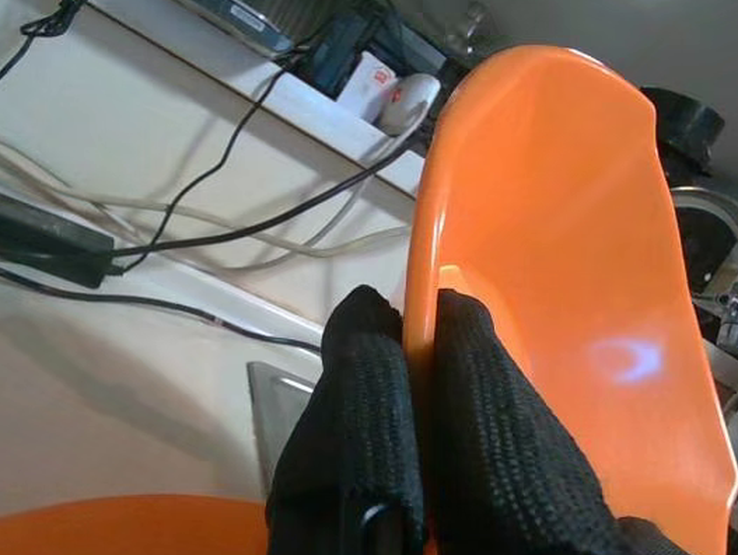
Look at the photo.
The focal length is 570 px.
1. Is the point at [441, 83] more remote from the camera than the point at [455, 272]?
yes
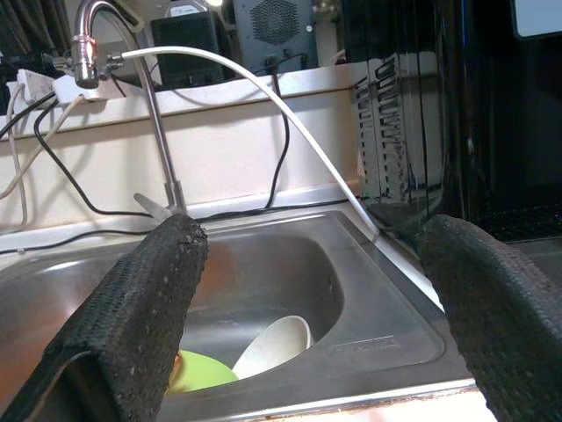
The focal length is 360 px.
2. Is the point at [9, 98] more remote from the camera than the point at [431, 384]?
yes
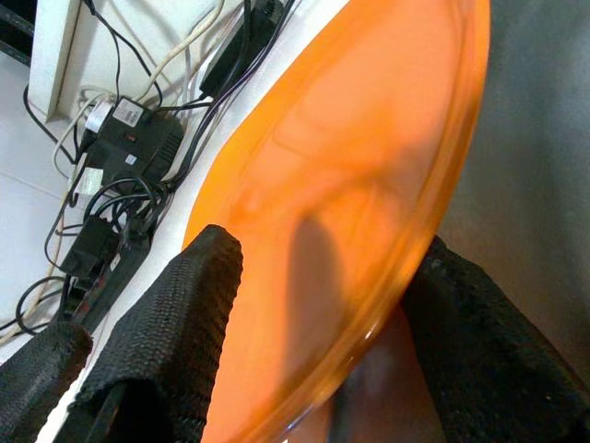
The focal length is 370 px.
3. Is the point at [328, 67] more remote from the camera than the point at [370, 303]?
yes
